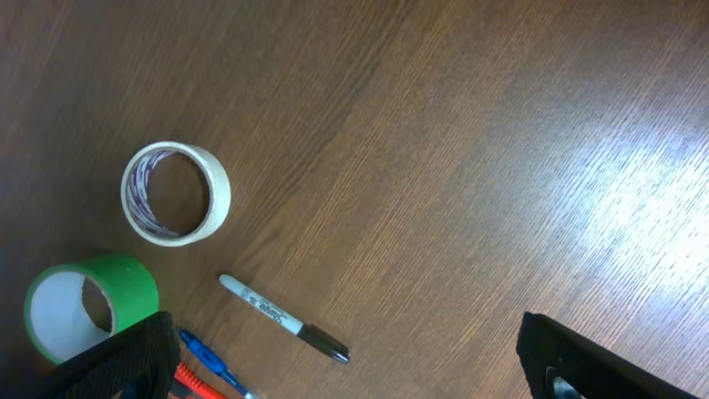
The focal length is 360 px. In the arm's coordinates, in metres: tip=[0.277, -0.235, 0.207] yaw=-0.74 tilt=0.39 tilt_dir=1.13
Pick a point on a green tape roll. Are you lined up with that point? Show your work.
Green tape roll: pixel (62, 330)
Where the gripper would land: (382, 225)
Gap right in the picture ≈ -0.286 m
Gap up in the picture ≈ -0.101 m
Picture right, in the arm's axes = (cos(yaw), sin(yaw)) = (cos(-0.74), sin(-0.74)) = (0.738, -0.674)
Picture up, in the arm's axes = (-sin(yaw), cos(yaw)) = (0.674, 0.738)
Move = gap right × picture right + gap up × picture up = -0.286 × (0.738, -0.674) + (-0.101) × (0.674, 0.738) = (-0.279, 0.118) m
New position = tip + move = (0.277, -0.235) + (-0.279, 0.118) = (-0.002, -0.117) m
Distance to move = √((-0.279)² + 0.118²) = 0.303 m
Lined up (within 0.02 m)? 0.303 ≥ 0.02, so no
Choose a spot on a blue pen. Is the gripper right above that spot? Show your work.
Blue pen: pixel (197, 348)
Where the gripper would land: (382, 225)
Gap right in the picture ≈ -0.168 m
Gap up in the picture ≈ -0.120 m
Picture right, in the arm's axes = (cos(yaw), sin(yaw)) = (cos(-0.74), sin(-0.74)) = (0.738, -0.674)
Picture up, in the arm's axes = (-sin(yaw), cos(yaw)) = (0.674, 0.738)
Move = gap right × picture right + gap up × picture up = -0.168 × (0.738, -0.674) + (-0.120) × (0.674, 0.738) = (-0.205, 0.025) m
New position = tip + move = (0.277, -0.235) + (-0.205, 0.025) = (0.072, -0.210) m
Distance to move = √((-0.205)² + 0.025²) = 0.207 m
Lined up (within 0.02 m)? 0.207 ≥ 0.02, so no
